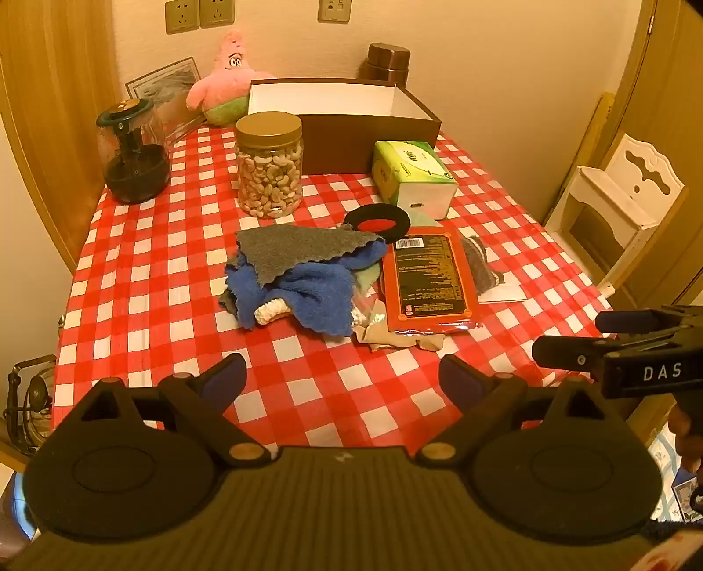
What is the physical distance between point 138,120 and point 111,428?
50.1 centimetres

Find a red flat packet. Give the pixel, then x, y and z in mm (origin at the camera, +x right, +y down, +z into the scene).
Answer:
(428, 280), at (101, 3, 383)

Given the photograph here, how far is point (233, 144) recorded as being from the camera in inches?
24.87

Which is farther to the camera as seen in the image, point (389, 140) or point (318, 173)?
point (318, 173)

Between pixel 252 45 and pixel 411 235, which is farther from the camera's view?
pixel 252 45

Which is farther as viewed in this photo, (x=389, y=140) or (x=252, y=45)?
(x=252, y=45)

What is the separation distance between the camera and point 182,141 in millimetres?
634

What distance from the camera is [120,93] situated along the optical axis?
0.581 metres

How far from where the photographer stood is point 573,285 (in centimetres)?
44.7

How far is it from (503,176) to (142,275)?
1433 mm

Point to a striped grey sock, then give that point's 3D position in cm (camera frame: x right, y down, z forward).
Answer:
(480, 265), at (18.1, -1.7, 40.7)

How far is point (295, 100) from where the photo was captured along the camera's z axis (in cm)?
67.1

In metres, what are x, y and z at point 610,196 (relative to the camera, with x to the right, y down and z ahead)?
(0.859, -0.264, 0.772)

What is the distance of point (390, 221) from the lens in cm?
43.3

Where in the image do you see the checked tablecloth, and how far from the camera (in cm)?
(175, 263), 40.4 cm

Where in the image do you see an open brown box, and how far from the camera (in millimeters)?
(351,127), 507 millimeters

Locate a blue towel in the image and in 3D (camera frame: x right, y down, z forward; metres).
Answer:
[308,291], at (-0.037, 0.014, 0.342)

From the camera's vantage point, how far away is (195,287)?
0.382m

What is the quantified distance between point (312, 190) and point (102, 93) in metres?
0.527

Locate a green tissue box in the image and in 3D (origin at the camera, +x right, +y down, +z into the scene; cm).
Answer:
(411, 175), at (9.8, -14.9, 45.1)

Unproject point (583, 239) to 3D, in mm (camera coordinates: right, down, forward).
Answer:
(1276, -207, 1397)

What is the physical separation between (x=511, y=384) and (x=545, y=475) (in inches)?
1.60

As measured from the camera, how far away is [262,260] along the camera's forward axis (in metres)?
0.356
